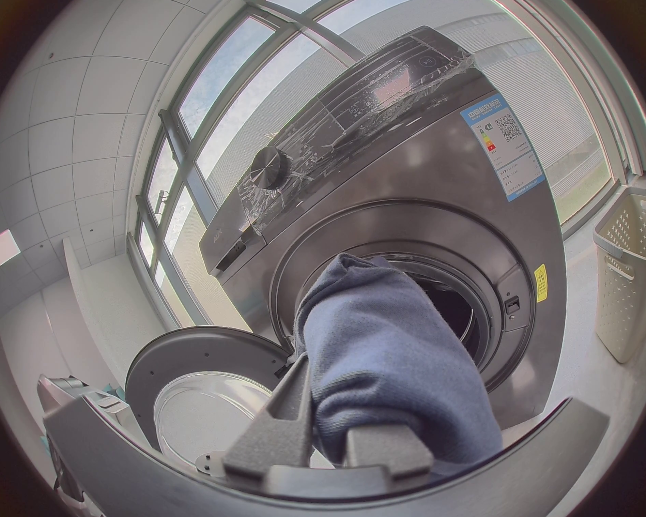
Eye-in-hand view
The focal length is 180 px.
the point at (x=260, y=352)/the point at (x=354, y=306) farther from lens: point at (x=260, y=352)
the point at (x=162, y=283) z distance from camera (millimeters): 2370
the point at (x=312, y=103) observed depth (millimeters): 179
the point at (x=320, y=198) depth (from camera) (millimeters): 215
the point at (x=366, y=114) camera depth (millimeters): 154
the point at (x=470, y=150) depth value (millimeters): 132
